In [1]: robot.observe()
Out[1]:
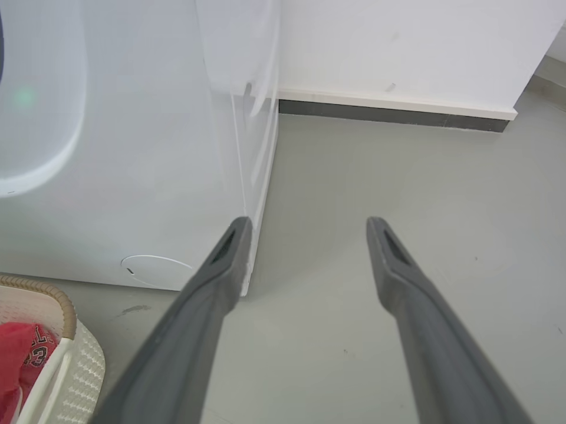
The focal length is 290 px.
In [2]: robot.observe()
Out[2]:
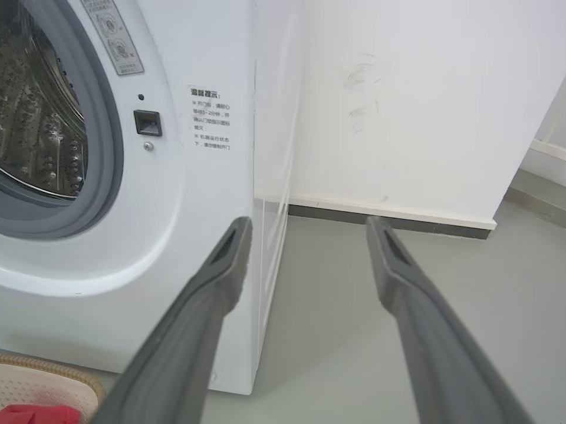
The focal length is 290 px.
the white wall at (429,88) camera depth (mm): 736
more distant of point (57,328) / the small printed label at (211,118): point (57,328)
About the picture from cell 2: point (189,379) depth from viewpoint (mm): 63
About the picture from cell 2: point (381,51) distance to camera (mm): 712
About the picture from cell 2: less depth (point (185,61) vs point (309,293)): point (185,61)
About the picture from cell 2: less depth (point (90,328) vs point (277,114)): point (277,114)
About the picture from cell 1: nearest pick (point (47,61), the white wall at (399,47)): point (47,61)
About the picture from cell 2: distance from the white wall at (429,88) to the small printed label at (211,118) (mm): 714
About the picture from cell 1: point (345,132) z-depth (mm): 822
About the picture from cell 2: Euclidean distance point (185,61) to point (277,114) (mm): 158
